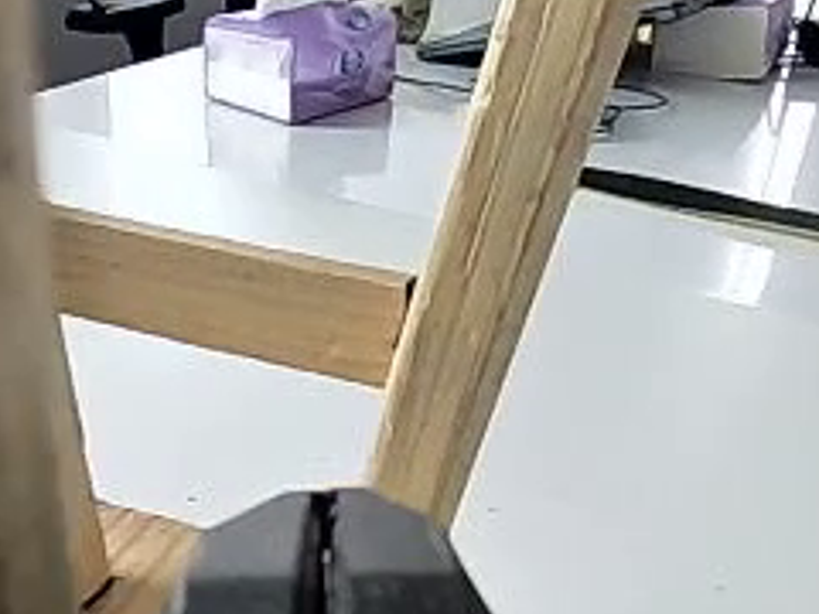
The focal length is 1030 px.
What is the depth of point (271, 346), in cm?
21.1
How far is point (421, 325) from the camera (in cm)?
19.0
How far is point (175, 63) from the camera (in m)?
0.863
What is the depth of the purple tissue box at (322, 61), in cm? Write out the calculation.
Physical size ≈ 14.2 cm
Endpoints: (204, 71), (395, 56)
Size in pixels = √((395 − 204)² + (71 − 56)²) = 192 px
Distance from the camera = focal length × physical size / size in pixels = 1030 × 14.2 / 192 = 76.2 cm
